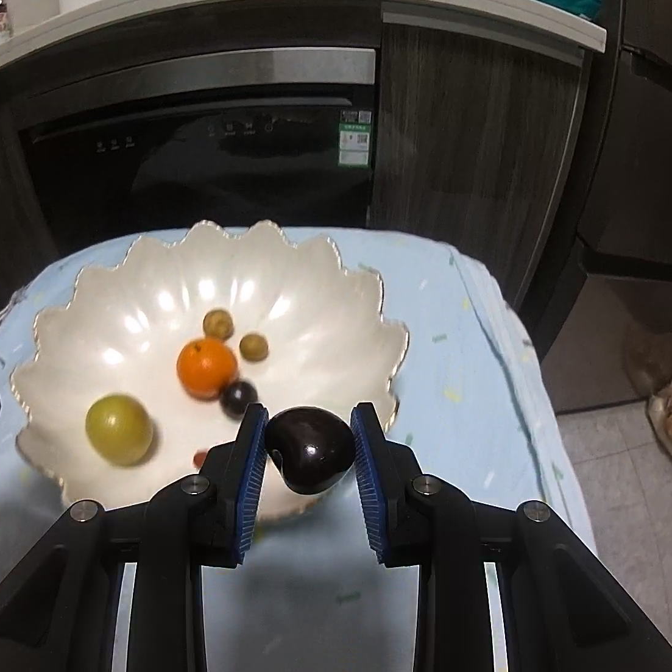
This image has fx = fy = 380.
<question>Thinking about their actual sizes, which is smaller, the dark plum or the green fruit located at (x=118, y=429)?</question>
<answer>the dark plum</answer>
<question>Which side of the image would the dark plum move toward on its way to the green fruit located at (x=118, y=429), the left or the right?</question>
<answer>left</answer>
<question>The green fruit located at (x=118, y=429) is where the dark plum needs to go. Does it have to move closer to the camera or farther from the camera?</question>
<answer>farther</answer>
